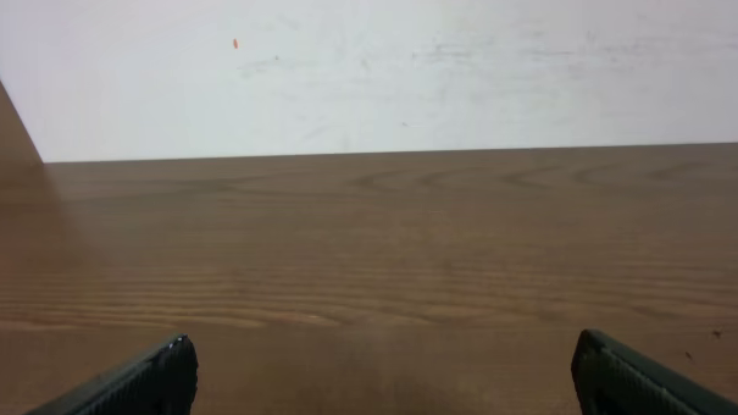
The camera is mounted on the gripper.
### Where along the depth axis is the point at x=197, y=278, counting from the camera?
around 38.1 centimetres

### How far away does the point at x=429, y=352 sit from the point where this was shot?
around 29.3 centimetres

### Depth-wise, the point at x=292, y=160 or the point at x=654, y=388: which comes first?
the point at x=654, y=388

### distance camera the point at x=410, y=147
around 60.7 centimetres

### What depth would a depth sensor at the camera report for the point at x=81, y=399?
around 6.2 centimetres

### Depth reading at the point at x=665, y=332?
around 29.5 centimetres

